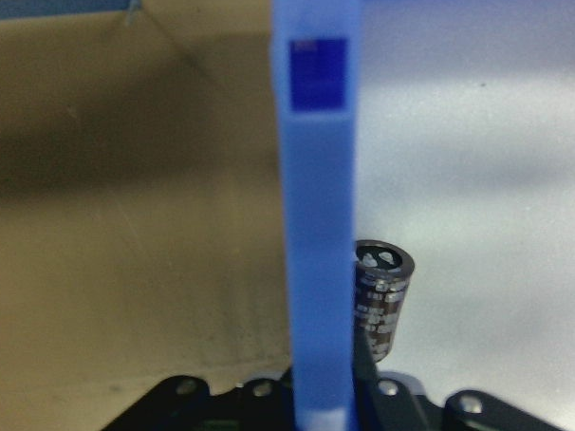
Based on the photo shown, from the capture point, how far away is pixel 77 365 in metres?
0.286

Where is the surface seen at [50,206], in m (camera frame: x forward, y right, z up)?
(0.246, -0.132, 0.005)

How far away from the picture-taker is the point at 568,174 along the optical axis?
0.258 meters

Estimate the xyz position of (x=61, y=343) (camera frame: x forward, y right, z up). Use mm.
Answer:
(278, -142, -80)

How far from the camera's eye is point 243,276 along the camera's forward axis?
0.277 metres

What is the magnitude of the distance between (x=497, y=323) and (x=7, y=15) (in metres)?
0.336

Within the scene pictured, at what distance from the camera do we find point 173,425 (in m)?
0.100

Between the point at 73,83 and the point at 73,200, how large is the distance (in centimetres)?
6.4

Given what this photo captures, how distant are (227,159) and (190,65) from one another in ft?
0.176

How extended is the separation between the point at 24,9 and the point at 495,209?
27.3 cm

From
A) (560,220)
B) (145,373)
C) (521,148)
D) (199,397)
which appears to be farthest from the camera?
(145,373)

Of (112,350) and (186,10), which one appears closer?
(186,10)

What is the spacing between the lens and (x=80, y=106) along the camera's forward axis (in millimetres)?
229

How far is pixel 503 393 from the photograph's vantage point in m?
0.324

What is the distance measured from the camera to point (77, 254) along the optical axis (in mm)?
258

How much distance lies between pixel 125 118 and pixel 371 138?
133 mm

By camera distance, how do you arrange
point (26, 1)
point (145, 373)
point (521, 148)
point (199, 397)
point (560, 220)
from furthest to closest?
point (145, 373) → point (560, 220) → point (521, 148) → point (26, 1) → point (199, 397)

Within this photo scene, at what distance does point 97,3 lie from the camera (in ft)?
0.696

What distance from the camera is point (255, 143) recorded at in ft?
0.812

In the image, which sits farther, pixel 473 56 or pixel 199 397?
pixel 473 56

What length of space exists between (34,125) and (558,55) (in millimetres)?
278

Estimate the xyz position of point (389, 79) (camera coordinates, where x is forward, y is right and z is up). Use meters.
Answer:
(0.229, 0.053, 0.071)

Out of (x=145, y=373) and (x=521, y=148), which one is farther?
(x=145, y=373)
